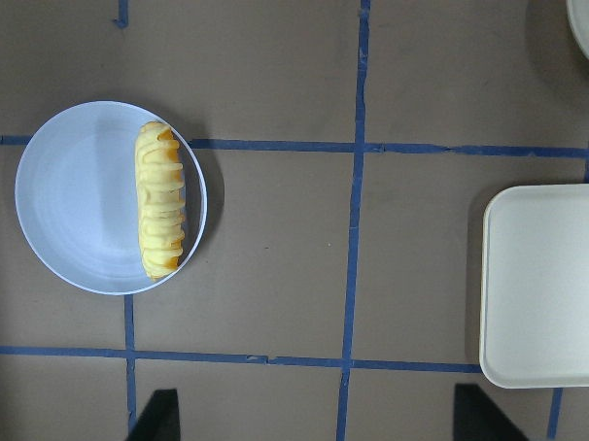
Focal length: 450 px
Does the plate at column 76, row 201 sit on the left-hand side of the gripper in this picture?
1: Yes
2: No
1: Yes
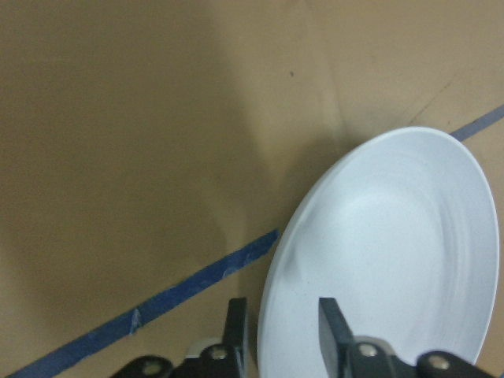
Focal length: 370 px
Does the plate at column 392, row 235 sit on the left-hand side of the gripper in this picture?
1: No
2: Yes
1: No
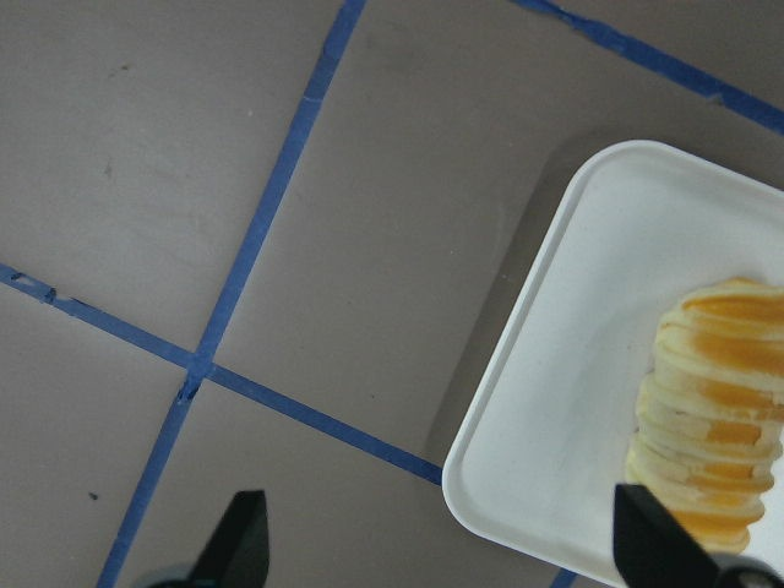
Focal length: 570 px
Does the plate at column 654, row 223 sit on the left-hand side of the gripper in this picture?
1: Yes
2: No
2: No
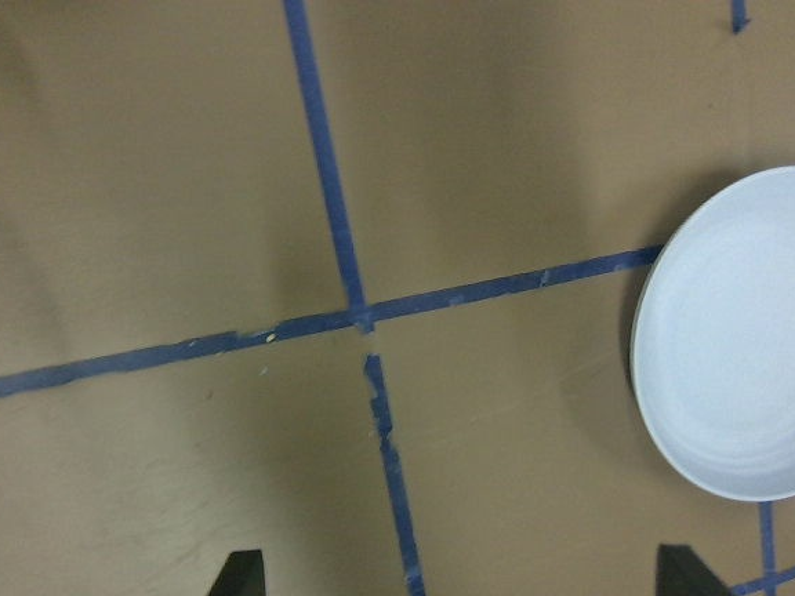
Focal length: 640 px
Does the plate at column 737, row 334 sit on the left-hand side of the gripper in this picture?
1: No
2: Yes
1: No
